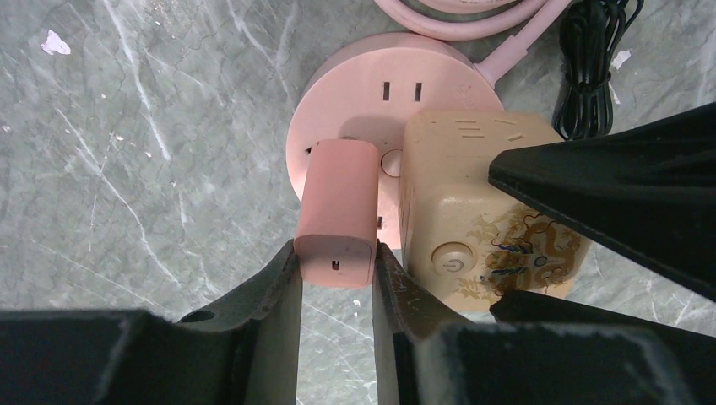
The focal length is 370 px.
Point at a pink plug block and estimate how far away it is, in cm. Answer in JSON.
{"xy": [334, 244], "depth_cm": 12.4}
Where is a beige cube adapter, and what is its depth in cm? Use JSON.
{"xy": [485, 248], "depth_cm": 11.2}
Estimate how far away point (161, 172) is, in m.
0.21
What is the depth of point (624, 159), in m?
0.08
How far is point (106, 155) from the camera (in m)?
0.20
